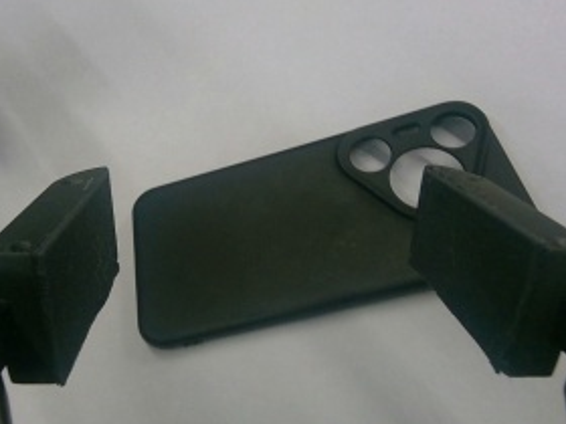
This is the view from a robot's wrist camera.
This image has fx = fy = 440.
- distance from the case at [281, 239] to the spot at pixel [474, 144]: 8.8 centimeters
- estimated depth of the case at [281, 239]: 18.5 centimeters
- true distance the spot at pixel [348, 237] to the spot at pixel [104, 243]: 11.1 centimeters
